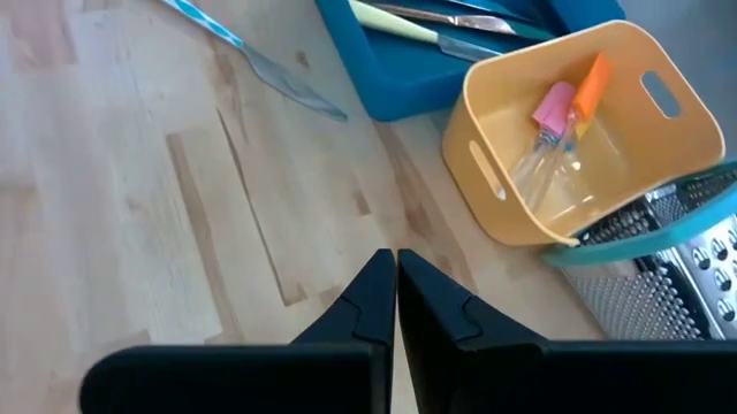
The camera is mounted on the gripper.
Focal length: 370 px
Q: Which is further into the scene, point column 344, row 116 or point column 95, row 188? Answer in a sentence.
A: Point column 344, row 116 is further.
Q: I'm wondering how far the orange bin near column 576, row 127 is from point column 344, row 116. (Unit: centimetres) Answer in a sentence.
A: I'd say 21.2 centimetres.
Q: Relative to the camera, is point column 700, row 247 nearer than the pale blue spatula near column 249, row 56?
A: yes
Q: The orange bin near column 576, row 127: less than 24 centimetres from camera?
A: no
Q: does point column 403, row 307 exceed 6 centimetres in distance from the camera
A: yes
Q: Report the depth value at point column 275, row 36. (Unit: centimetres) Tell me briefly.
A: 33.6 centimetres or so.
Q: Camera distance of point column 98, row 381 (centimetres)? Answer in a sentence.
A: Its depth is about 3.5 centimetres.
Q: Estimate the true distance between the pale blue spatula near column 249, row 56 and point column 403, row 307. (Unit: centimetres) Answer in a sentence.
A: The distance is about 29.6 centimetres.
